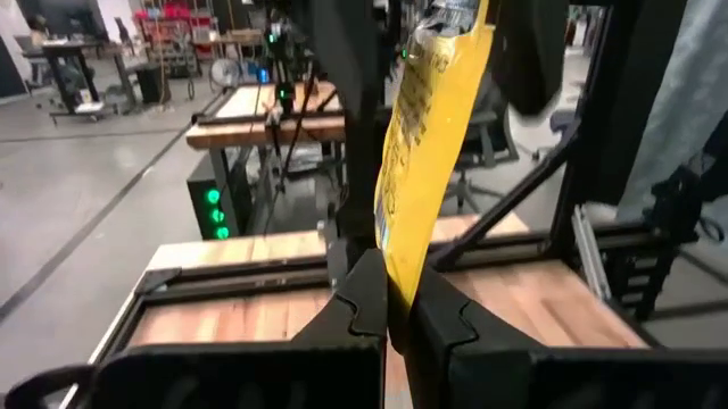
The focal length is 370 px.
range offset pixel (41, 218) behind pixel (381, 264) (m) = 2.62
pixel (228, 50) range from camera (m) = 5.42
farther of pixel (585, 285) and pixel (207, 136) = pixel (207, 136)
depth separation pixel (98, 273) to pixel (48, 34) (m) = 2.73
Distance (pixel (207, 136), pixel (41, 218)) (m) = 2.15
